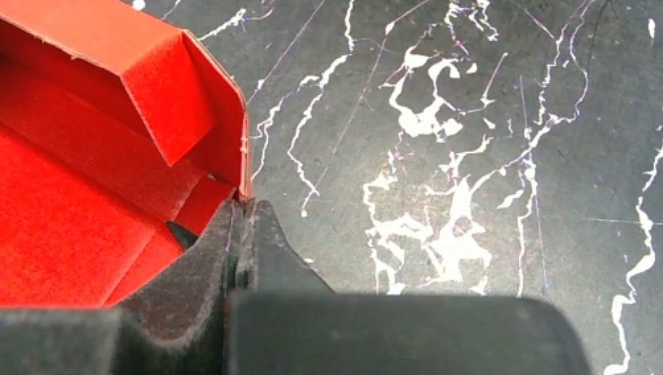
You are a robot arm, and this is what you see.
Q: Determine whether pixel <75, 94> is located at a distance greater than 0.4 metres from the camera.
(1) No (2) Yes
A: (1)
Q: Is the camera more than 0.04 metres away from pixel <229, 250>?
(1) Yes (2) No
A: (1)
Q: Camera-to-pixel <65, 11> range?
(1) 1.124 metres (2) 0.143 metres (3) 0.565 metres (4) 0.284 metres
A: (2)
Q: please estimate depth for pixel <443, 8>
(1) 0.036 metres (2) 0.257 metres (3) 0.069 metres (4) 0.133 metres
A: (2)
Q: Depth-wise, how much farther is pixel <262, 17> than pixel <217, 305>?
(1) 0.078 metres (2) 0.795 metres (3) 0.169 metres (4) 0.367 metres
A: (3)
